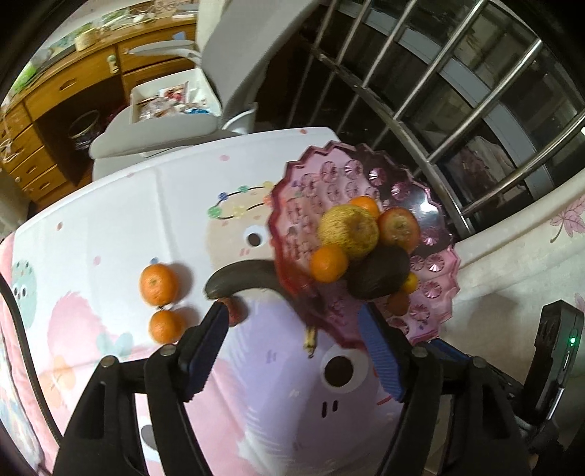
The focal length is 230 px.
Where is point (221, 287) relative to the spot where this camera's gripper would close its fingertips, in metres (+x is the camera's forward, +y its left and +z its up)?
(0.093, 0.072, -0.005)

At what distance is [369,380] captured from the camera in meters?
0.243

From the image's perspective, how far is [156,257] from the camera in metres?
0.234

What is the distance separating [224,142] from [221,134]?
46 millimetres

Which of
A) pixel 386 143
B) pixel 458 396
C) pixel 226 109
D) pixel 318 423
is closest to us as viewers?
pixel 458 396

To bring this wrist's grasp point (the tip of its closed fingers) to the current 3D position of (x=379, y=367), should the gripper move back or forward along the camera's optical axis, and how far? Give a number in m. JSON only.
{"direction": "back", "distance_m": 0.049}

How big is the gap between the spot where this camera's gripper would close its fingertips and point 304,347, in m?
0.136

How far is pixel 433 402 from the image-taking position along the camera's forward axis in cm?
4.7

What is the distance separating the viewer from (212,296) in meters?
0.222

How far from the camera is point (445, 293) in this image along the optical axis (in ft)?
0.813

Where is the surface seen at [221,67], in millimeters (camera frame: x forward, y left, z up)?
(412, 176, 455)

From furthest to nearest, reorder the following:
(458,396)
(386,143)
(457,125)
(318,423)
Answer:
(386,143) → (457,125) → (318,423) → (458,396)

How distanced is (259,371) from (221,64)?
2.134 ft

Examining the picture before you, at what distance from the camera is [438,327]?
0.705 feet

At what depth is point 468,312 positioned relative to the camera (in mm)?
255

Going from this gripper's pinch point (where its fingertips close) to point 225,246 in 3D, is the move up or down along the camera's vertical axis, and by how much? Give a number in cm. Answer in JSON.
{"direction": "up", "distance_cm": 3.7}

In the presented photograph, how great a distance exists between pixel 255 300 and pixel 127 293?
15.8 centimetres

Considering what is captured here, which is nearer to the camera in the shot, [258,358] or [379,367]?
[379,367]

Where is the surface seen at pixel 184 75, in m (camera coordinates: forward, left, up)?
(0.519, 0.355, 0.574)

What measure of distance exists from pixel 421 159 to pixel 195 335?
445 millimetres

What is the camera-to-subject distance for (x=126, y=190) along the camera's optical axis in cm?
24.9

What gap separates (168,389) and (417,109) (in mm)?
508

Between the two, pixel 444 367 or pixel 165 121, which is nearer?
pixel 444 367

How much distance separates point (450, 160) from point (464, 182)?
0.051 m

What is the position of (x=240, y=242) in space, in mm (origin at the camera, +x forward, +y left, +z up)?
(268, 62, 7)

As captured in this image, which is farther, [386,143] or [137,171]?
[386,143]

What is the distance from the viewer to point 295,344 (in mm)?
240
